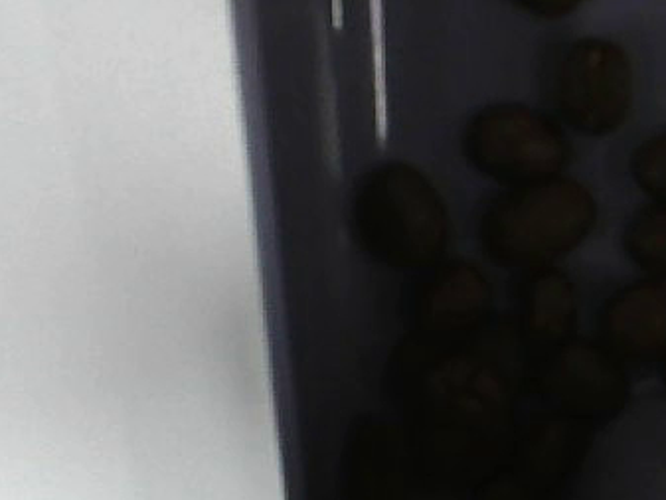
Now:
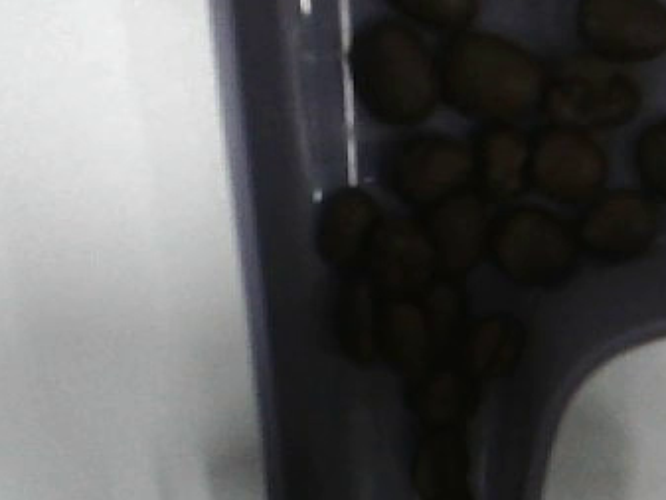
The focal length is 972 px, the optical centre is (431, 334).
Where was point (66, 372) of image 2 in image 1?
[143, 305]
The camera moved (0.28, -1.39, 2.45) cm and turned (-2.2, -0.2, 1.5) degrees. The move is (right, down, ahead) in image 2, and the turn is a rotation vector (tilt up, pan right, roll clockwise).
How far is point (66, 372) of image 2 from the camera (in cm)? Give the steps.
Same point in image 1: (143, 305)
Lens distortion: small
With the camera's turn undone = (143, 305) rotated by (2.2, 0.2, -1.5) degrees = (145, 275)
Shift in y = 275 - 372 = -97 px
Pixels from centre = 275 - 334 = -59 px
Depth = (focal length * move down - pixels from centre * move ahead) / shift = (972 * (-1.39) - (-59) * 2.45) / (-97) = (-1351.08 - (-144.55)) / (-97) = -1206.53 / (-97) = 12.4 cm
